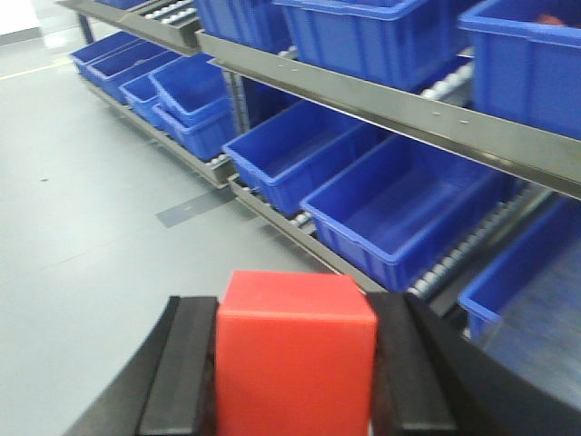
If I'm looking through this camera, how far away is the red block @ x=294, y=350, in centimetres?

9.5

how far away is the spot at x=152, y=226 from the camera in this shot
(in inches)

74.8

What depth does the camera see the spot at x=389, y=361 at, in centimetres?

10.6

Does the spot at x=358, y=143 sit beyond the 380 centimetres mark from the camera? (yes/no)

No

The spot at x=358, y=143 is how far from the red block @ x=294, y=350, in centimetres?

150.9

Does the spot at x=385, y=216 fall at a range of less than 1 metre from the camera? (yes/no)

No

